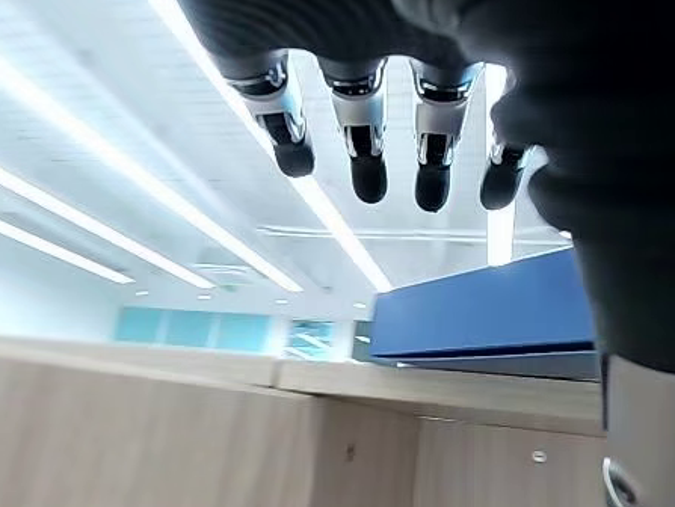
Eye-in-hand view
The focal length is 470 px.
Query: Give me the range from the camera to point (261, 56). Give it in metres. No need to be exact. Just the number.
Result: 0.10
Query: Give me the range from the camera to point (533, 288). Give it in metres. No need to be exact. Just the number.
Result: 0.18
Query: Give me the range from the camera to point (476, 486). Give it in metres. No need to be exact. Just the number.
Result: 0.51
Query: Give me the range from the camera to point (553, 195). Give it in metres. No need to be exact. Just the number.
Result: 0.06
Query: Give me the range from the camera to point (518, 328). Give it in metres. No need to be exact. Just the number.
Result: 0.17
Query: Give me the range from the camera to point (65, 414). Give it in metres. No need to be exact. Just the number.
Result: 0.14
